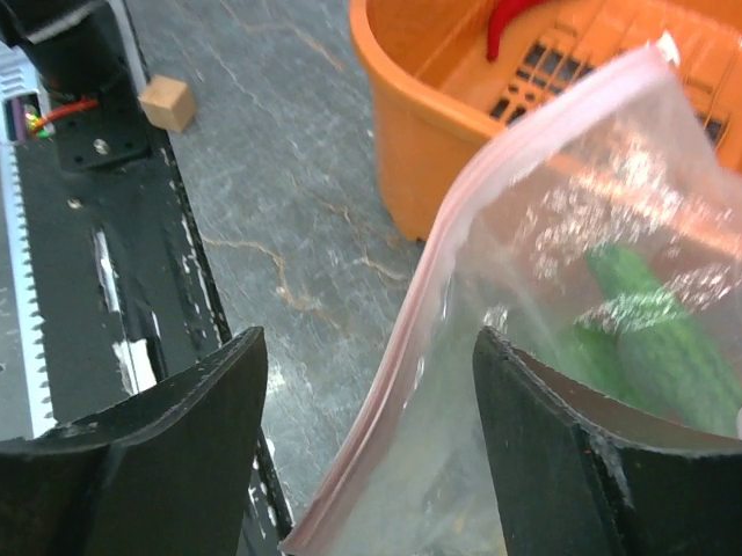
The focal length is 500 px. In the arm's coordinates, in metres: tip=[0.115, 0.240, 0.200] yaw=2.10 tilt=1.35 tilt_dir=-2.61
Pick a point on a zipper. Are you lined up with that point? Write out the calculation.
Zipper: pixel (405, 328)
Where the gripper would land, going straight down: (366, 438)
Error right in the image ≈ 0.010 m
Error up in the image ≈ 0.001 m
Image right, in the arm's axes = (cos(yaw), sin(yaw)) = (cos(2.10), sin(2.10)) = (-0.505, 0.863)
Image up, in the arm's axes = (-sin(yaw), cos(yaw)) = (-0.863, -0.505)
Move = error right × image right + error up × image up = 0.010 × (-0.505, 0.863) + 0.001 × (-0.863, -0.505) = (-0.006, 0.008) m
Target = tip + move = (0.115, 0.240) + (-0.006, 0.008) = (0.109, 0.248) m
Distance to move = √((-0.006)² + 0.008²) = 0.010 m
Lined up (within 0.02 m)? 0.010 < 0.02, so yes
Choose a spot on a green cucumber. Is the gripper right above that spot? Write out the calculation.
Green cucumber: pixel (657, 336)
Where the gripper would land, going straight down: (366, 438)
Error right in the image ≈ 0.117 m
Error up in the image ≈ 0.017 m
Image right, in the arm's axes = (cos(yaw), sin(yaw)) = (cos(2.10), sin(2.10)) = (-0.505, 0.863)
Image up, in the arm's axes = (-sin(yaw), cos(yaw)) = (-0.863, -0.505)
Move = error right × image right + error up × image up = 0.117 × (-0.505, 0.863) + 0.017 × (-0.863, -0.505) = (-0.074, 0.092) m
Target = tip + move = (0.115, 0.240) + (-0.074, 0.092) = (0.041, 0.332) m
Distance to move = √((-0.074)² + 0.092²) = 0.118 m
Lined up (within 0.02 m)? 0.118 ≥ 0.02, so no
